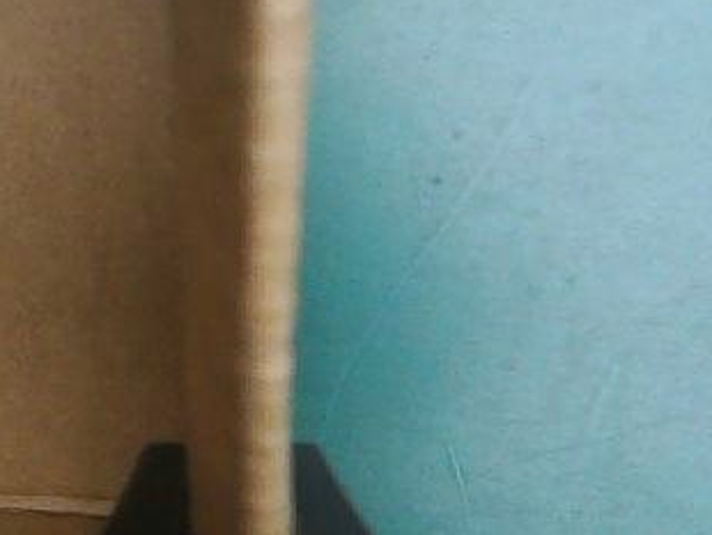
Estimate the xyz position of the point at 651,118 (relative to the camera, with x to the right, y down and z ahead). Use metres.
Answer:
(0.055, -0.028, 0.221)

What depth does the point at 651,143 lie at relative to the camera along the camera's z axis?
222mm

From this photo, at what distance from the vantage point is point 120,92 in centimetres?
15.7

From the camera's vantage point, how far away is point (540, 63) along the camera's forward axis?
0.218m

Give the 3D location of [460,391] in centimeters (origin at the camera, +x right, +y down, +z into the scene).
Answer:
(2.0, 2.4, 22.5)

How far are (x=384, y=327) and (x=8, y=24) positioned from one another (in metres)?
0.097

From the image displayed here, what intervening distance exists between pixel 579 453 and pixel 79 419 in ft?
0.340

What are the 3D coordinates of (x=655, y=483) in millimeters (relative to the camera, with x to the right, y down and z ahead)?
(57, 41, 230)

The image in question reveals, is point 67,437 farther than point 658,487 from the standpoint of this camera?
No

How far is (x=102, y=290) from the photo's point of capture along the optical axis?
0.164 metres

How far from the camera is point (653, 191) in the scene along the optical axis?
223mm

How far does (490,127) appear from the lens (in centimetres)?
21.9

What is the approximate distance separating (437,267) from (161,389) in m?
0.073

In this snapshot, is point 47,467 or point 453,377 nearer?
point 47,467

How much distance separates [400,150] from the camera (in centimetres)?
21.8

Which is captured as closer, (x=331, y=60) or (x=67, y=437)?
(x=67, y=437)

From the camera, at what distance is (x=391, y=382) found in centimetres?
22.3

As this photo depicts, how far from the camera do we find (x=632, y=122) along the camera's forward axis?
0.221 metres

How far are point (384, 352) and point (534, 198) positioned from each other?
4.1cm

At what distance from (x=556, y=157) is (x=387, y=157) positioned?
32mm

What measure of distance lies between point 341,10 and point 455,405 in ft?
0.259
